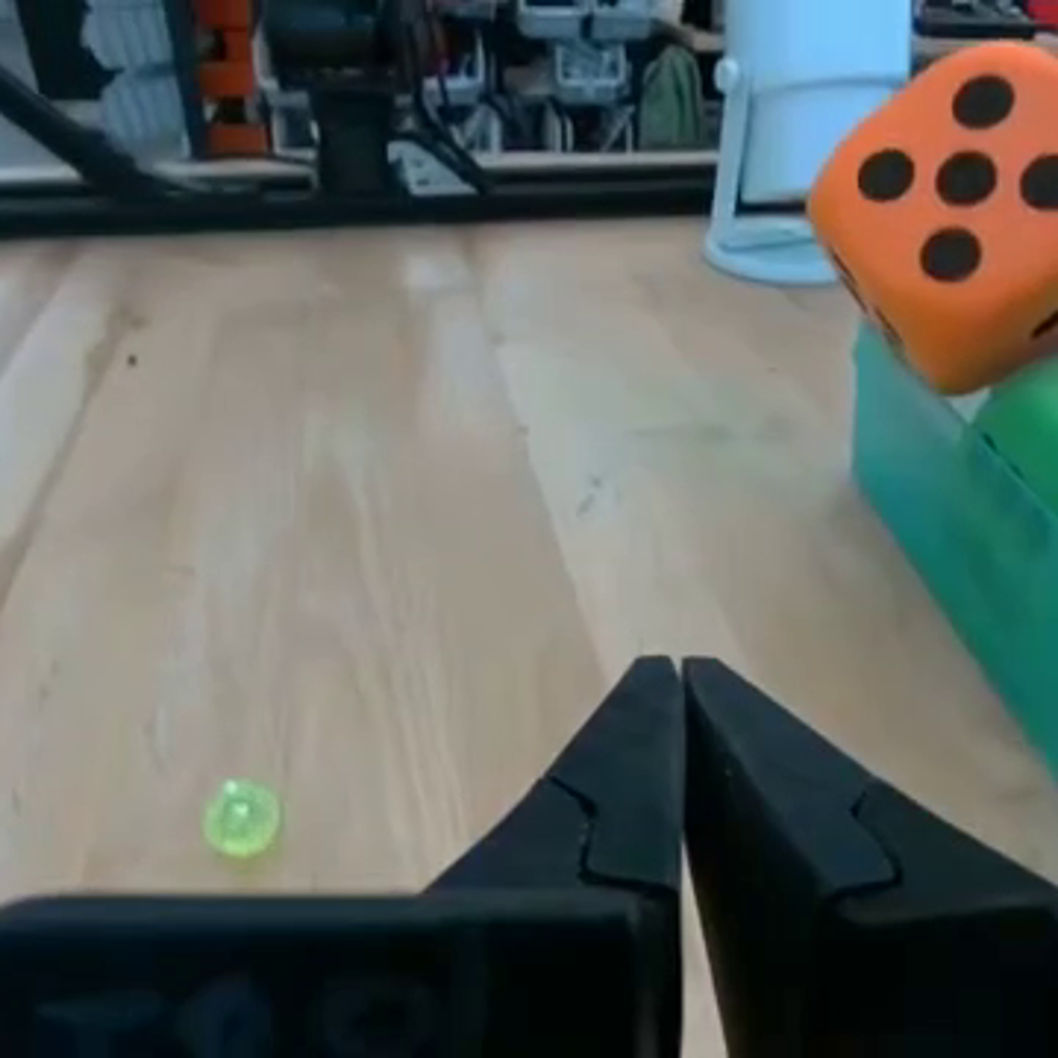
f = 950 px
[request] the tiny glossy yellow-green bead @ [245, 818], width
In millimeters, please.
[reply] Something like 20 millimeters.
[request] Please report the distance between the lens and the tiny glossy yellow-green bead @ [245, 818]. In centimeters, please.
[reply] About 23.1 centimeters.
